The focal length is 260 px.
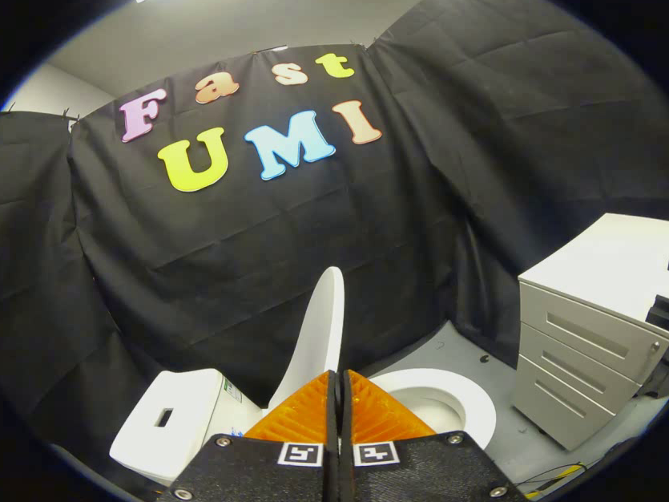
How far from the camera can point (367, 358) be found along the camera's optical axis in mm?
1169

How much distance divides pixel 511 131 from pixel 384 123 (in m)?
0.676

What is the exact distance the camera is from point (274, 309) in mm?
1075

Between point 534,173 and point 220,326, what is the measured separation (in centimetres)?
145.6

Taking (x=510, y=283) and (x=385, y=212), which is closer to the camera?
(x=510, y=283)

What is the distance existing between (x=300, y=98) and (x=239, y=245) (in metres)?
0.909

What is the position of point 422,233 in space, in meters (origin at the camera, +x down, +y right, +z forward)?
(-0.104, 0.447, 1.282)

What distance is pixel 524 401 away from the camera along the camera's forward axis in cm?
47.1

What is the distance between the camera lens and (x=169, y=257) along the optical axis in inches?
37.09

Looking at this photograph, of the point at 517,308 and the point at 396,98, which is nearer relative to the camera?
the point at 517,308

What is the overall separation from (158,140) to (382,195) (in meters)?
1.147

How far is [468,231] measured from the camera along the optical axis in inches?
44.28

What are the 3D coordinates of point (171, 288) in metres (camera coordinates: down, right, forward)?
(0.167, -0.680, 0.935)

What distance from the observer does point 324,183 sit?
1.158m

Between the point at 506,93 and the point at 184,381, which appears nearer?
the point at 184,381

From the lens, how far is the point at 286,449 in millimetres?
61

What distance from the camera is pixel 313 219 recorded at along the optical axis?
1.141 metres

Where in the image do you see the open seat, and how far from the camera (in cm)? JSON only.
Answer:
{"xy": [465, 406], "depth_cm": 33.1}

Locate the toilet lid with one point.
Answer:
[319,335]
